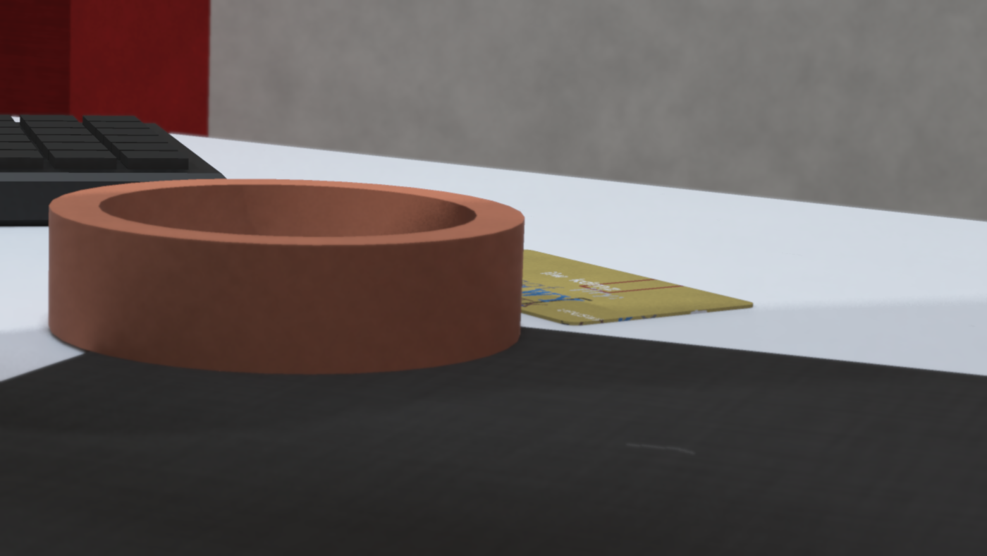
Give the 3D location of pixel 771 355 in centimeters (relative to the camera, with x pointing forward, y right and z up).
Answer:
(45.7, 5.5, -1.5)

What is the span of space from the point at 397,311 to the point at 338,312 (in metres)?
0.012

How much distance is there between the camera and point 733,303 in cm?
51.4

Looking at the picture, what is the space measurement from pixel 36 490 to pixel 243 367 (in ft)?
0.296

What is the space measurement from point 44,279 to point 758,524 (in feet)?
0.765

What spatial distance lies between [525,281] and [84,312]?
129 millimetres

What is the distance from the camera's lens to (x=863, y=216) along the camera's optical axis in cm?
67.5

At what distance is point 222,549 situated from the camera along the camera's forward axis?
1.015 ft

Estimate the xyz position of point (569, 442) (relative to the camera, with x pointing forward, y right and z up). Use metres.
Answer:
(0.378, 0.012, -0.027)

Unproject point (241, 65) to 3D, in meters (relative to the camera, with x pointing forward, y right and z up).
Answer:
(2.511, -0.275, 0.232)

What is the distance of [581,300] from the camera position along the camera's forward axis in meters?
0.510

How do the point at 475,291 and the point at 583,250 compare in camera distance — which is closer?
the point at 475,291

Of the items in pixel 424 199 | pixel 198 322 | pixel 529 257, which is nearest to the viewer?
pixel 198 322

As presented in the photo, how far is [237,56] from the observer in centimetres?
250.9

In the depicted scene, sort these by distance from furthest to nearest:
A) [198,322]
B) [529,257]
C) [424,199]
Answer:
[529,257], [424,199], [198,322]

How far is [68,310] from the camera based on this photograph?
44.2 centimetres

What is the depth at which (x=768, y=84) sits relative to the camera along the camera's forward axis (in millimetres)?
2569

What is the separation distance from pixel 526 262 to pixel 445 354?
0.422ft

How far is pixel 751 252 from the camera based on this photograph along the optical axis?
0.597m

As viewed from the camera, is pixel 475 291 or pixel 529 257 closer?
pixel 475 291

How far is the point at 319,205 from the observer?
0.503 m

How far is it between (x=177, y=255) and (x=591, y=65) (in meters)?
2.144

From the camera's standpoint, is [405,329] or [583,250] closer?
[405,329]
